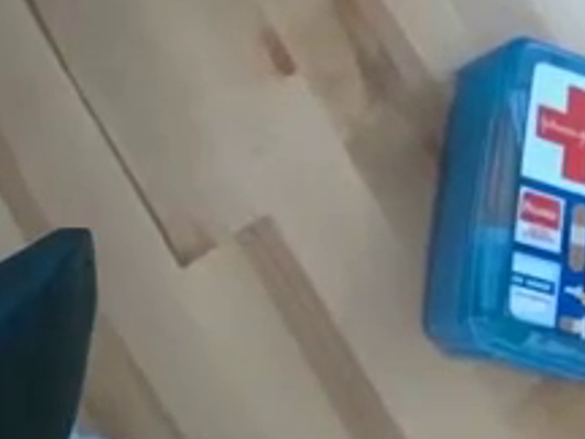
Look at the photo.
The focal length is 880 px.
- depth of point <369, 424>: 0.363 m
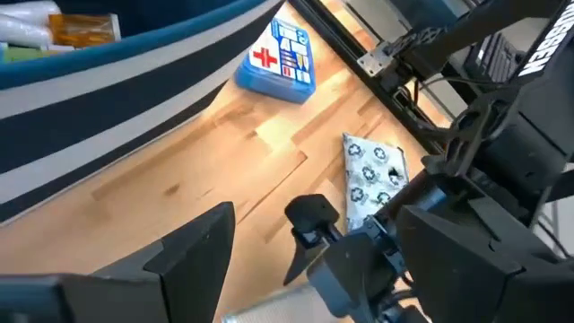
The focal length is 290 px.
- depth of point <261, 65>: 0.450 m
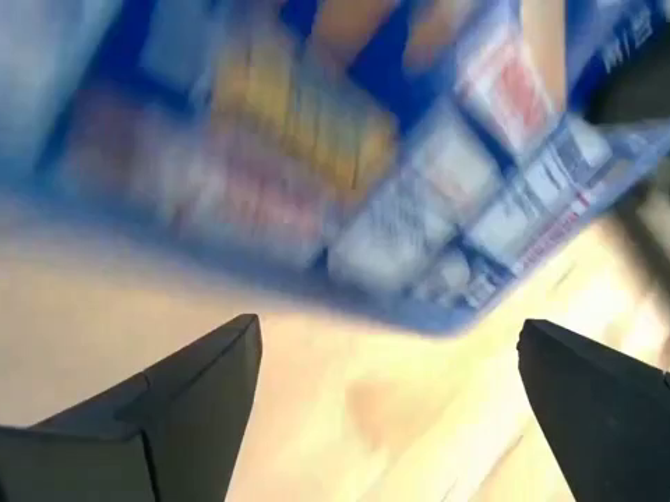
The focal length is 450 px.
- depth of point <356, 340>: 0.248 m
